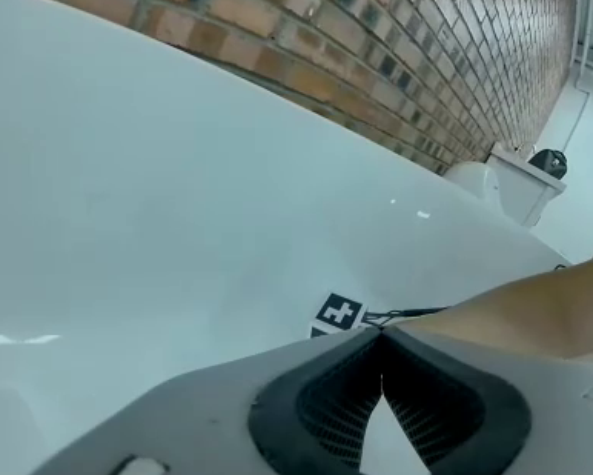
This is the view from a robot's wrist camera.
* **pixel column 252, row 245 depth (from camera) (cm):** 45
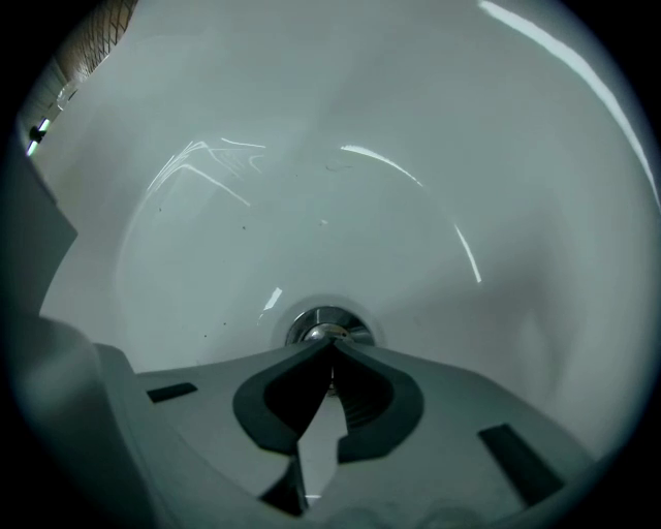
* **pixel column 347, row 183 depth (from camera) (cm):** 14
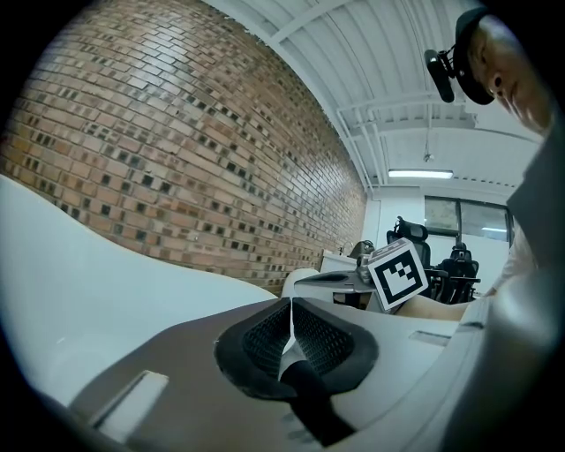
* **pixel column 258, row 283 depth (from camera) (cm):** 90
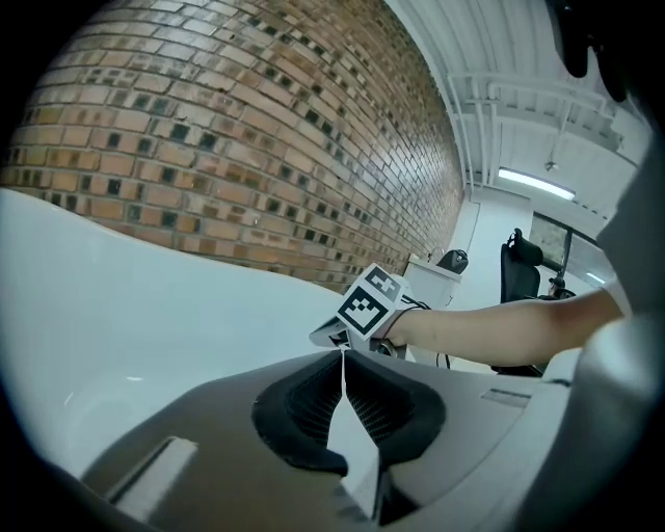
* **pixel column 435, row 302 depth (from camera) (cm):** 119
